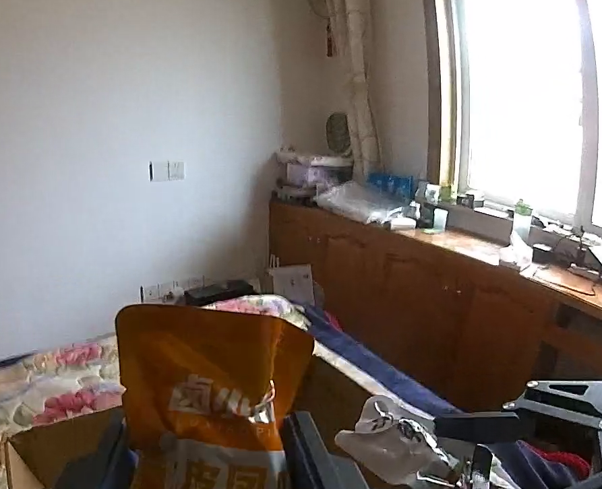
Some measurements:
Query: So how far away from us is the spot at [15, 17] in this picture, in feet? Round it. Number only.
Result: 4
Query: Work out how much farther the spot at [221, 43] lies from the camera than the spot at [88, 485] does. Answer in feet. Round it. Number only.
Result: 6
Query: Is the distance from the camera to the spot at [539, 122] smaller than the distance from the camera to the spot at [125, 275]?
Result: Yes.
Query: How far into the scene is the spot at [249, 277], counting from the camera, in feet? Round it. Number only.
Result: 8
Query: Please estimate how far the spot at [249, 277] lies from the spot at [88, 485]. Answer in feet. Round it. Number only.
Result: 8
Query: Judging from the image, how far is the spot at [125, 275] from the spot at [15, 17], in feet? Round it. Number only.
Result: 4
